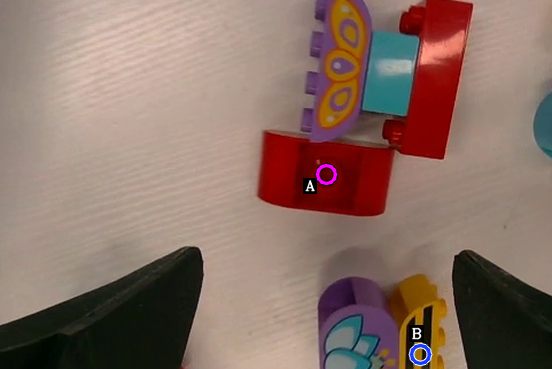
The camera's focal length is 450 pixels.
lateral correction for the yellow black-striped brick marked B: right
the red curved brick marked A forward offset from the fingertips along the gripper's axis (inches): 2.3
